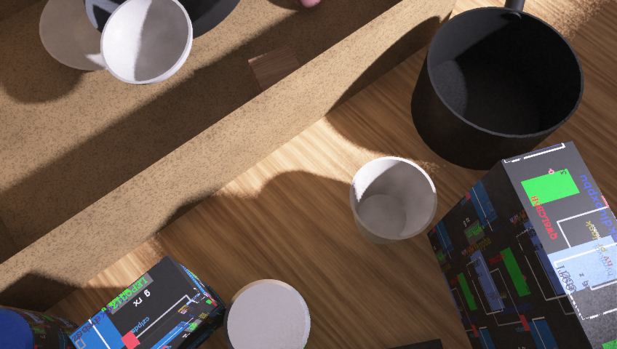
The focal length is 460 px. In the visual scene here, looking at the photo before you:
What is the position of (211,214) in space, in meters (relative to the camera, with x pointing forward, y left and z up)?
(0.536, 0.113, -0.046)

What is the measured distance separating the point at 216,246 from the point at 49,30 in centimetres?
37.0

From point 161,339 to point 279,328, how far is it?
9.5 centimetres

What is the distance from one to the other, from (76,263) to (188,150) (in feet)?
0.537

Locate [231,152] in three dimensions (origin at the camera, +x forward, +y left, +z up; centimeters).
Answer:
(49.1, 8.3, 2.4)

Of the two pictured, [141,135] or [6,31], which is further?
[6,31]

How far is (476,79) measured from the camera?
1.978ft

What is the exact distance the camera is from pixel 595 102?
1.956 feet

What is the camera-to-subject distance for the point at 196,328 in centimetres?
40.8

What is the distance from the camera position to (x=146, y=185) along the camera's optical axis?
0.430 m

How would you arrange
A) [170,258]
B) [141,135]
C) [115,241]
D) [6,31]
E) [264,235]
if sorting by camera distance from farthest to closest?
[6,31] > [141,135] > [264,235] > [115,241] > [170,258]

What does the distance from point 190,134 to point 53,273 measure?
0.716ft

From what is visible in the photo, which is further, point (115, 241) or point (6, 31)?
point (6, 31)

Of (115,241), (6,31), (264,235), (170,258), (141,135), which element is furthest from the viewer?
(6,31)

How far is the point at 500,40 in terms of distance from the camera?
575 mm

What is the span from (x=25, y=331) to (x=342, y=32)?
49.8cm

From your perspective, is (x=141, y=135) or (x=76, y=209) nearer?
(x=76, y=209)

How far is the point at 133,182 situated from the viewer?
1.385 feet

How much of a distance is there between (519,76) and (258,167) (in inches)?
14.21

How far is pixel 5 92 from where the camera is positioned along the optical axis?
23.28 inches

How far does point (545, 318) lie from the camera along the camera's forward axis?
0.327m

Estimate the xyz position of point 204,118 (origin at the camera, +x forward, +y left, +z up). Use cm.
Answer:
(58.0, 13.2, 7.1)

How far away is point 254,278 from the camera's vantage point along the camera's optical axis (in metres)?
0.509
